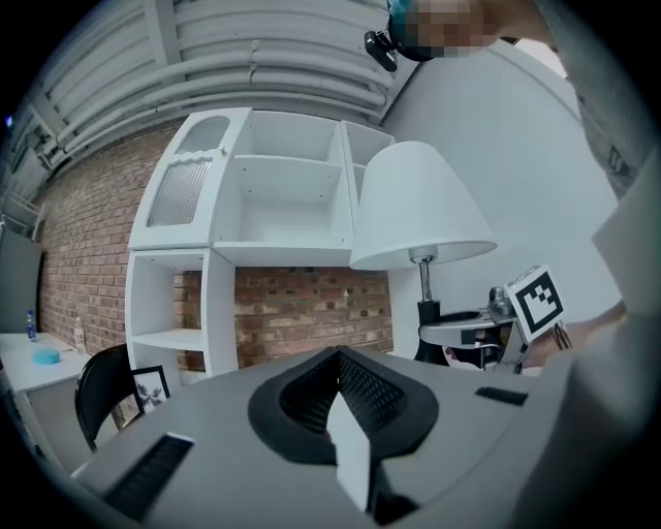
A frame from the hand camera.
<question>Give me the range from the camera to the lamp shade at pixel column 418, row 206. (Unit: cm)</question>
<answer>Roughly 14.3 cm</answer>
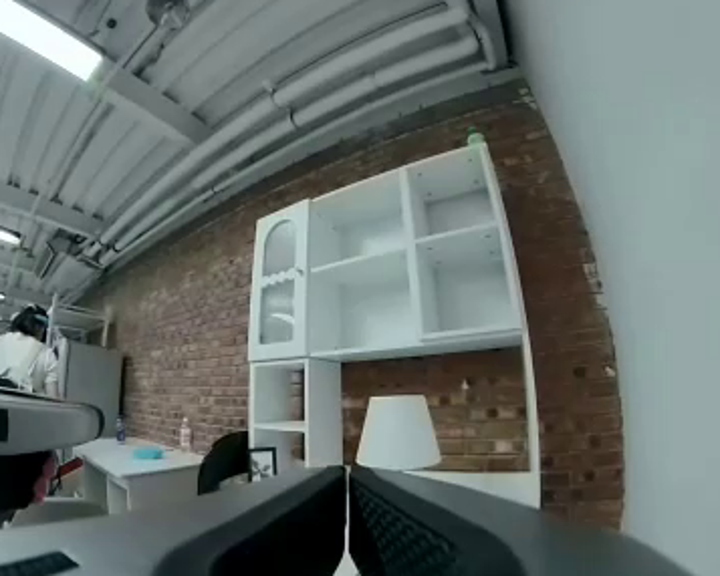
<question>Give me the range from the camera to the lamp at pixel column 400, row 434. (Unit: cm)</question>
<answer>Roughly 65.2 cm</answer>
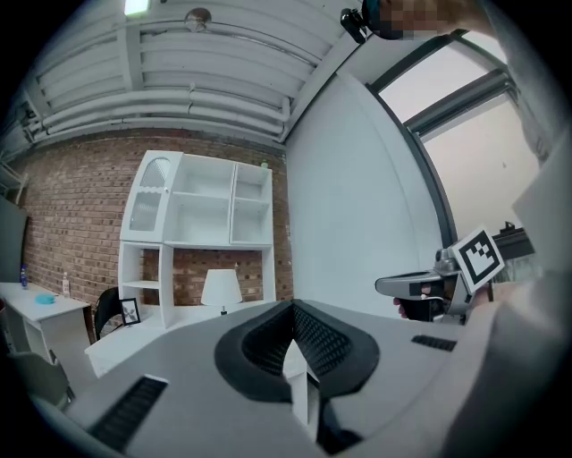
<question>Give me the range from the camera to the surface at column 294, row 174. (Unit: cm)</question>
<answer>Roughly 137.2 cm</answer>
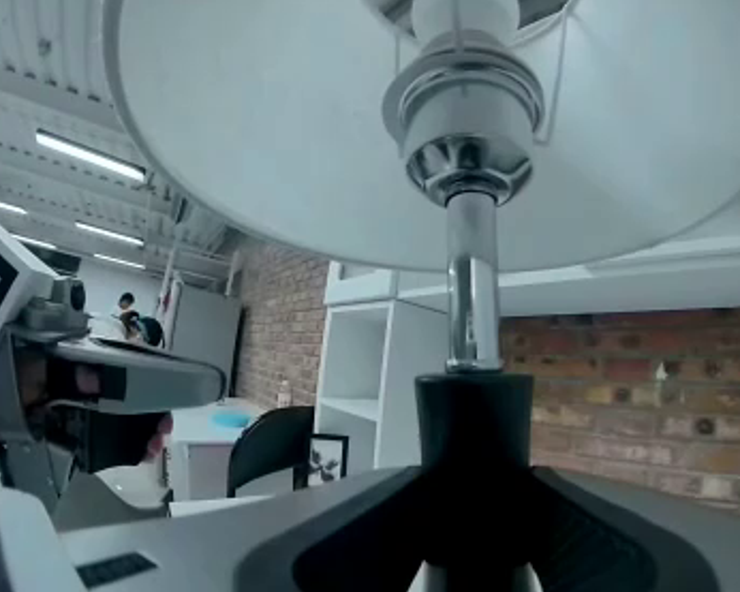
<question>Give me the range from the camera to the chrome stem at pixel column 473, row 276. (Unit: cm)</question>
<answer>Roughly 10.6 cm</answer>
